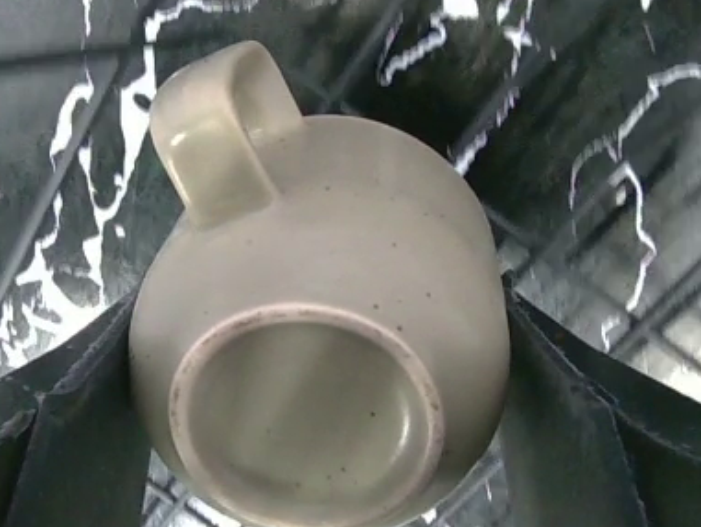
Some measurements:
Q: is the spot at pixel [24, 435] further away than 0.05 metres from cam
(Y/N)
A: Y
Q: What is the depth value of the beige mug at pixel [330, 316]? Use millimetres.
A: 98 millimetres
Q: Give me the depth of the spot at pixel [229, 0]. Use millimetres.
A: 165 millimetres
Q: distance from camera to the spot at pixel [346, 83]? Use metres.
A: 0.167 metres
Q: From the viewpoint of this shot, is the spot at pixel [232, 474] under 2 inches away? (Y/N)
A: N
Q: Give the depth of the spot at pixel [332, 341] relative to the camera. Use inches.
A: 4.0 inches
